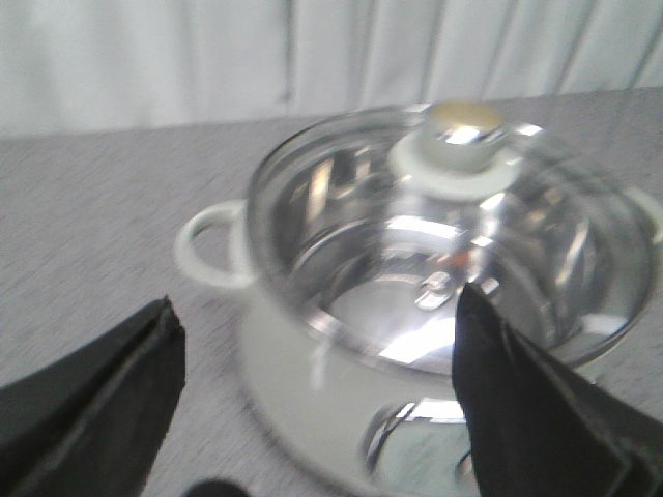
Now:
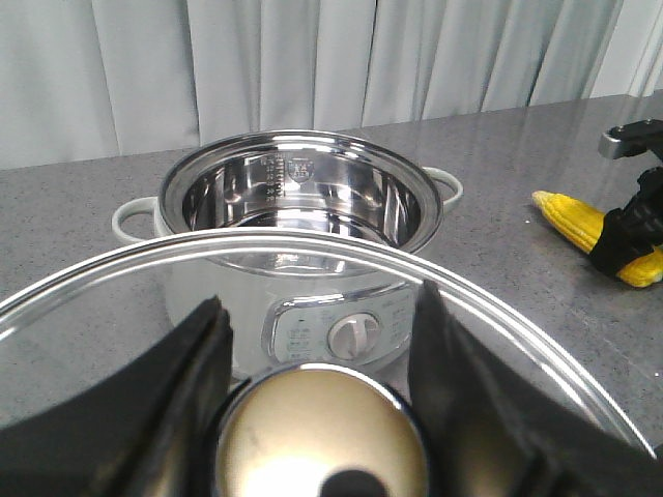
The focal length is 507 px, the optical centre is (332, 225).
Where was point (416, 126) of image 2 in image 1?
[552, 103]
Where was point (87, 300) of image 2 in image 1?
hidden
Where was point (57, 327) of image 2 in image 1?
hidden
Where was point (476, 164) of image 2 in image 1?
[634, 159]
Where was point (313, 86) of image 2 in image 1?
[431, 48]
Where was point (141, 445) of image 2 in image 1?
on the gripper
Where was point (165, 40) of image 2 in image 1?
out of view
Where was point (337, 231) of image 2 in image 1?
[465, 253]
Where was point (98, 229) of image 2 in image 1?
[172, 216]
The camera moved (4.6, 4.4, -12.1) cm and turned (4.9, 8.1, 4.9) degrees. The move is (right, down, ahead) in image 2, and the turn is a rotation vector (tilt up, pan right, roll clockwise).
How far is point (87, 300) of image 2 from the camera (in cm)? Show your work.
Match in image 1: hidden, so can't triangulate
Depth ≈ 49.4 cm
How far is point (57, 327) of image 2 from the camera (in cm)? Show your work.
Match in image 1: hidden, so can't triangulate
Depth ≈ 46.2 cm
